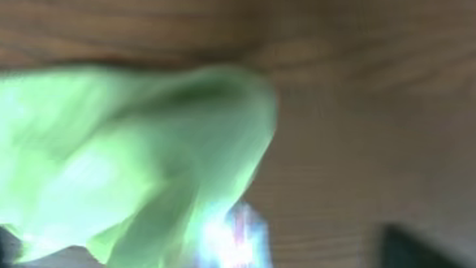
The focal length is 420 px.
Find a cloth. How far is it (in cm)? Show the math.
Position in the image: (73, 161)
Edge pixels: (86, 67), (86, 247)
Apparent span = 247 - 67 = 180 px
Physical span ~ 13.8 cm
Distance from the camera = focal length * physical span / apparent span = 420 * 13.8 / 180 = 32.2 cm
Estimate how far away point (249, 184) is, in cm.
34.8
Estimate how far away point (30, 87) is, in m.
0.320
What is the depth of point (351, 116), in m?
0.367
